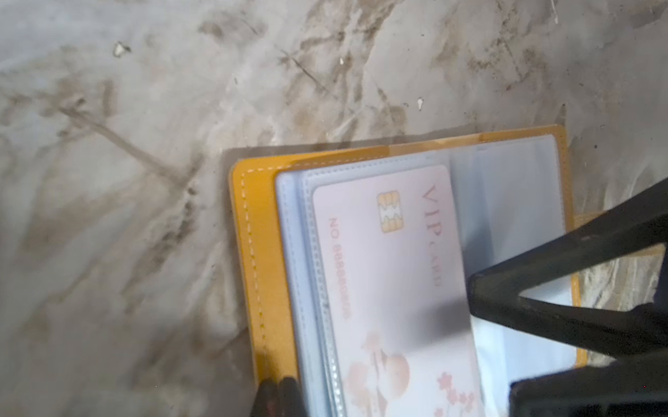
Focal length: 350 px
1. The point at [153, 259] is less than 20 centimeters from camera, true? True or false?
true
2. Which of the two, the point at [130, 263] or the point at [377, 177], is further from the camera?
the point at [377, 177]
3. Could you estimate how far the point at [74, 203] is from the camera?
roughly 7 centimeters
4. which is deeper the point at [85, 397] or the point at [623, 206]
the point at [623, 206]
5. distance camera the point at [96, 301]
roughly 8 centimeters
